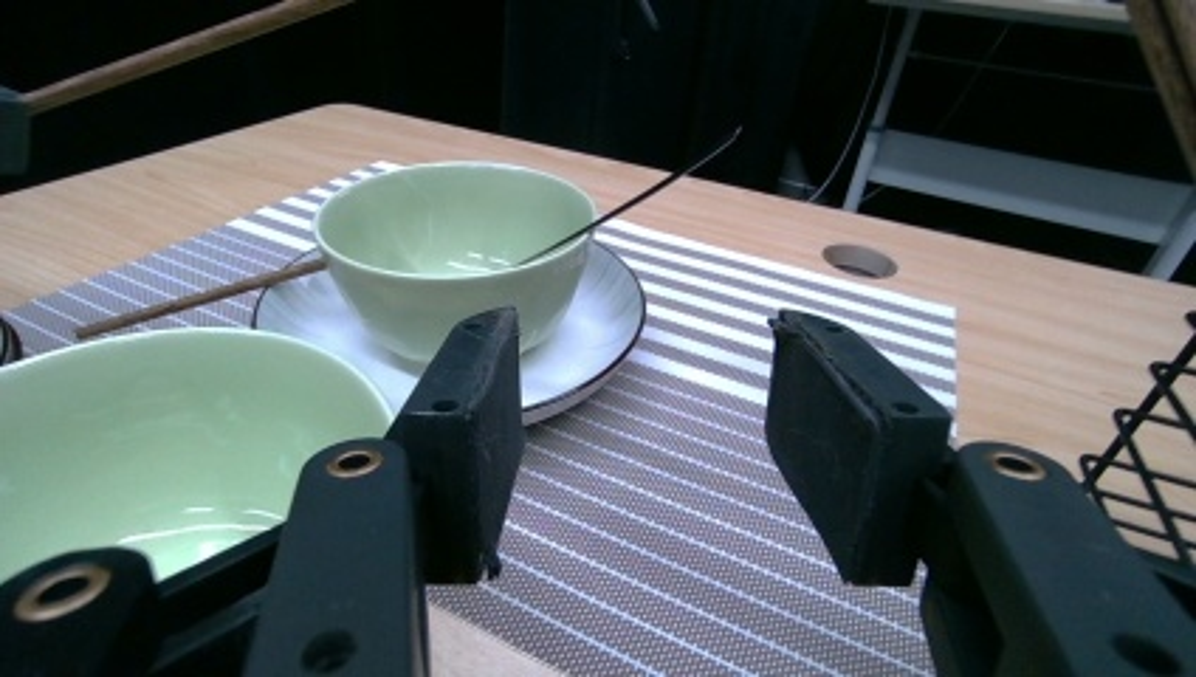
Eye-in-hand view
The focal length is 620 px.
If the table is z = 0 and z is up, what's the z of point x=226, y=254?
Its height is 0.0cm.
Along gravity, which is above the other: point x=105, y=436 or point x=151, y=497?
It's point x=105, y=436.
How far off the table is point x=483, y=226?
It's 4.3cm up.
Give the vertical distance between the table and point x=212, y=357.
It's 7.8cm up.
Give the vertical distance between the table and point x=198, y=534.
Its height is 3.1cm.
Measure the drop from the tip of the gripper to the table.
The drop is 11.4cm.
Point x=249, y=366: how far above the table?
Its height is 7.6cm.
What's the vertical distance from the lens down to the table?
It's 18.2cm up.
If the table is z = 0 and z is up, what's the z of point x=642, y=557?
It's 0.0cm up.
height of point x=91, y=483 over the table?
It's 5.1cm up.
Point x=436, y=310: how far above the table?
Its height is 5.7cm.
